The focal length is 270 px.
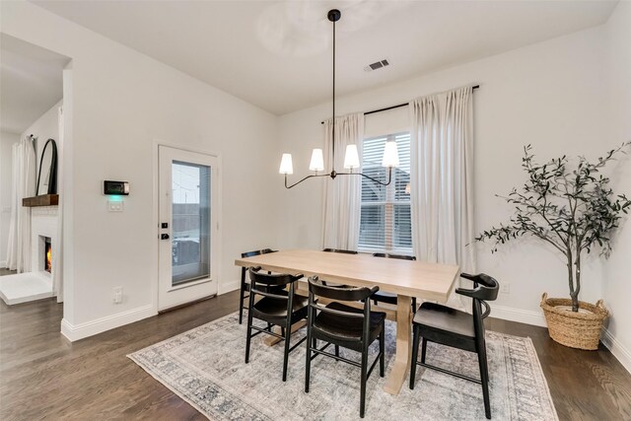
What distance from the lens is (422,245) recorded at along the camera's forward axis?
346cm

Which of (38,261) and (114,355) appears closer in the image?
(114,355)

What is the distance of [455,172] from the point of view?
3.29 meters

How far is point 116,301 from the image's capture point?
292 cm

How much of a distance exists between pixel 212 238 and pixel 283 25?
2882 mm

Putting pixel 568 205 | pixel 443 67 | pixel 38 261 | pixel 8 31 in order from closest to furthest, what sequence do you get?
pixel 8 31 → pixel 568 205 → pixel 443 67 → pixel 38 261

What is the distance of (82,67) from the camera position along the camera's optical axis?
2.66 metres

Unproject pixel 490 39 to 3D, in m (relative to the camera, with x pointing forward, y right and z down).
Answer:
(2.84, 1.87, -1.82)

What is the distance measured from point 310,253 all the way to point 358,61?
7.86ft

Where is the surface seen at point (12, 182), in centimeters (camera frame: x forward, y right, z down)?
(571, -651, -59)

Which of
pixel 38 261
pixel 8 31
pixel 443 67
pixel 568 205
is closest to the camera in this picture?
pixel 8 31

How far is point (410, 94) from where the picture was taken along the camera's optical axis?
3.67 meters

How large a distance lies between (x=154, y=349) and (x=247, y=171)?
2877 mm

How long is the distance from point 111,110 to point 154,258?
173 cm

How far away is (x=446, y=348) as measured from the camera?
2471 mm

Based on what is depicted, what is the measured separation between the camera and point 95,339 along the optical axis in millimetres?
2633

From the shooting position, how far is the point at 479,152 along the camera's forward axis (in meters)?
3.21

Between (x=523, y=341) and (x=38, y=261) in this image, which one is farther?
(x=38, y=261)

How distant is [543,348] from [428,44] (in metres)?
3.25

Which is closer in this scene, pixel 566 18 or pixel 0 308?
pixel 566 18

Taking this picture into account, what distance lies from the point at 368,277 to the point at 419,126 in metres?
2.45

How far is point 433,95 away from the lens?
345 cm

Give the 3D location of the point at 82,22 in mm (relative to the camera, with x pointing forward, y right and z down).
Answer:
(2596, -2276, -1838)
